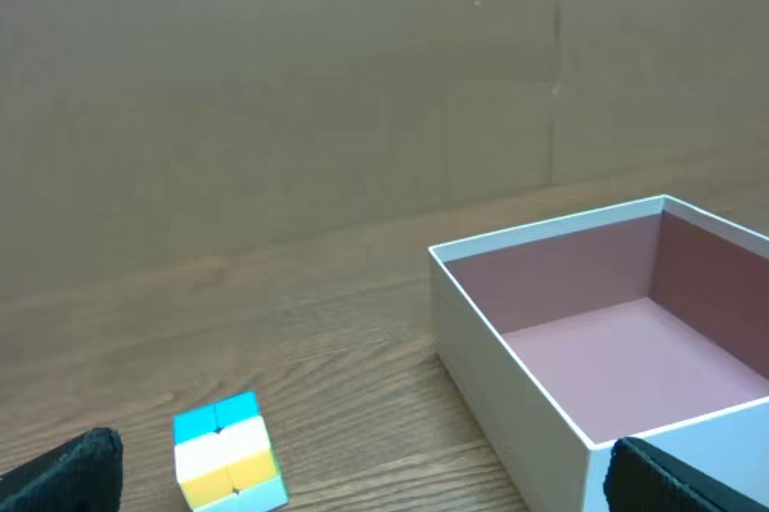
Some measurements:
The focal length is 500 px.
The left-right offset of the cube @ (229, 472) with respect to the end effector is 7.2 cm left.
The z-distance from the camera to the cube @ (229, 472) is 25.9 cm.
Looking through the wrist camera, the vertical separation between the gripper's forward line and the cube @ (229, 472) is 13.4 cm down.
